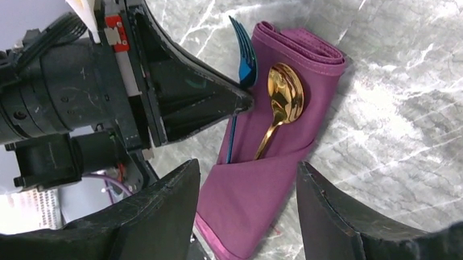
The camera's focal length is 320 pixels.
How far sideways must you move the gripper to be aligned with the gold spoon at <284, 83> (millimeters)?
Roughly 25mm right.
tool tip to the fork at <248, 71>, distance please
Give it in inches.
4.8in in a straight line.
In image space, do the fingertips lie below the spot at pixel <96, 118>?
Yes.
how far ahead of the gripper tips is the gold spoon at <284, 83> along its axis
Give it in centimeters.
9.4cm in the pointing direction.
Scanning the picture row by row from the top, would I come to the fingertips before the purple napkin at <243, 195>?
Yes.
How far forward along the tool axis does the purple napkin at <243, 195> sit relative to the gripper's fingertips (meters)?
0.062m or so.
